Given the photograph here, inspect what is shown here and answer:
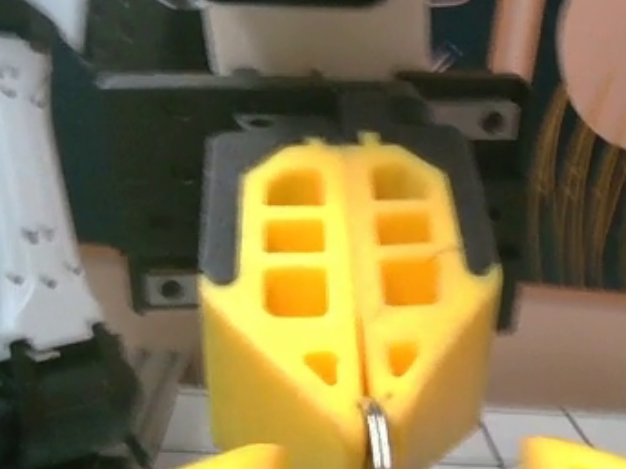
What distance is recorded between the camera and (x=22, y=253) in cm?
44.3

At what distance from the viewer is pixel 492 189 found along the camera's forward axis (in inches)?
7.03

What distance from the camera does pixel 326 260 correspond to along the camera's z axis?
4.81 inches

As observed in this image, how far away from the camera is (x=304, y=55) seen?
17.1 cm

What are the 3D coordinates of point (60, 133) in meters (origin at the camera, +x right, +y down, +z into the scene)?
(-0.246, -0.100, 0.730)

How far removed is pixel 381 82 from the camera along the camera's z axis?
16.6 cm

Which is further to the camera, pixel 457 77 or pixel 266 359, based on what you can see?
pixel 457 77

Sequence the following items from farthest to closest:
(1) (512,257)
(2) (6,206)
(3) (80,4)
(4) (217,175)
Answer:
(2) (6,206), (3) (80,4), (1) (512,257), (4) (217,175)

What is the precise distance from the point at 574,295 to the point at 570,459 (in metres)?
0.753

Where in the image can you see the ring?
(379, 459)

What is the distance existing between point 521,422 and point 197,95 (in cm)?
63.8

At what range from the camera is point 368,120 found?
148 mm

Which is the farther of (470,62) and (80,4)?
(470,62)

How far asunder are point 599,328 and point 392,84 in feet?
2.332

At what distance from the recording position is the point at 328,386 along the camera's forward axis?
10.7 centimetres

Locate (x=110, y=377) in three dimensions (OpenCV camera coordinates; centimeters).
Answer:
(-12.2, 8.6, 45.4)

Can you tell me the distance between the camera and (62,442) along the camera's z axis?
43.3cm

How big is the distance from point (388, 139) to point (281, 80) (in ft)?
0.105
